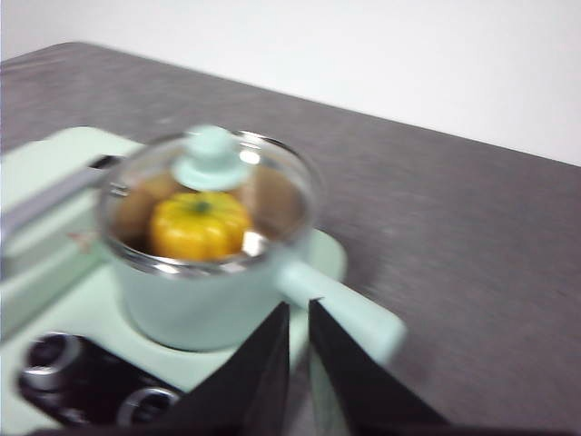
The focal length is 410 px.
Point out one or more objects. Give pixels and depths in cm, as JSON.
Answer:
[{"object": "small steamer", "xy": [195, 304], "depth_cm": 25.7}]

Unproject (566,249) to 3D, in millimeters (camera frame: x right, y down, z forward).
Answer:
(312, 38, 477)

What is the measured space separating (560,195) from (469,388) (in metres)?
0.35

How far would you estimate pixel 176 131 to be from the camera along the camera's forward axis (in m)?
0.65

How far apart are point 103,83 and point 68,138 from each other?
14.69 inches

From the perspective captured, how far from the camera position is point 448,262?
452 millimetres

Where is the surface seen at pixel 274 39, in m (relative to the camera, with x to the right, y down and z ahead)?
(-0.041, -0.316, 0.732)

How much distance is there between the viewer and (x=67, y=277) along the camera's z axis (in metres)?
0.32

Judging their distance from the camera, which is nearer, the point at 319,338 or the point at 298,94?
the point at 319,338

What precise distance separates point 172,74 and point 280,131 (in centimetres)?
30.7

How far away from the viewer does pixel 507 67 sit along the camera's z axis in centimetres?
59.5

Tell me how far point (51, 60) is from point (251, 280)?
2.733ft

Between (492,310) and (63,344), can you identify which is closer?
(63,344)

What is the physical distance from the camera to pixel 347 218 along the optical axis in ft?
1.65

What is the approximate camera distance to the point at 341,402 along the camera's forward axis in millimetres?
73

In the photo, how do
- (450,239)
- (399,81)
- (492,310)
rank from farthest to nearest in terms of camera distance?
1. (399,81)
2. (450,239)
3. (492,310)

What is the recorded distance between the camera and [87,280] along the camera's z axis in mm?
336

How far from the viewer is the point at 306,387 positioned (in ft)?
1.10
